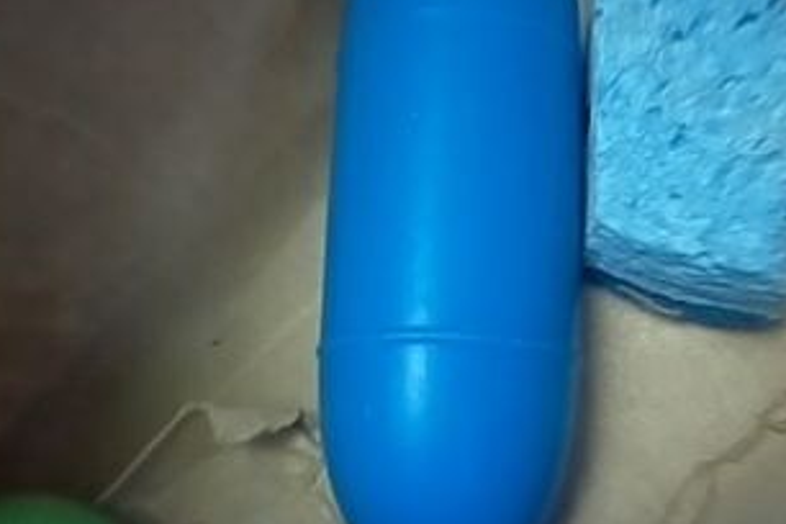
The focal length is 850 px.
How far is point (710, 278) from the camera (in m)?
0.10
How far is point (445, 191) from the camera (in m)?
0.10
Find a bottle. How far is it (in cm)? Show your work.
Location: (445, 366)
Endpoints: (320, 377), (577, 388)
Size in the image = √((577 − 320)² + (388 − 377)²) = 257 px
Physical size ≈ 3.2 cm
Distance from the camera = focal length × physical size / size in the image = 850 × 3.2 / 257 = 10.6 cm
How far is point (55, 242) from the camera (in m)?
0.12
